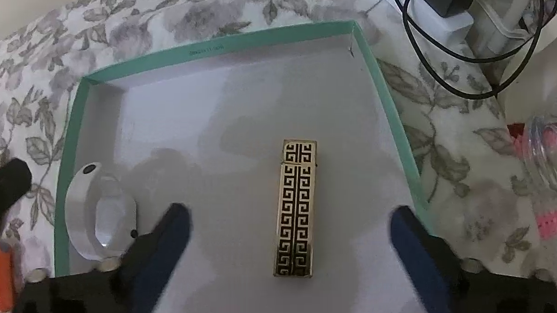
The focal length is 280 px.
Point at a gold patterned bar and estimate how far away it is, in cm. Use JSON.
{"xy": [294, 237], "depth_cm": 14.5}
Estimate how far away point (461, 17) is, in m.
0.210
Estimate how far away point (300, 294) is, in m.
0.143
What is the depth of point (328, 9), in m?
0.251
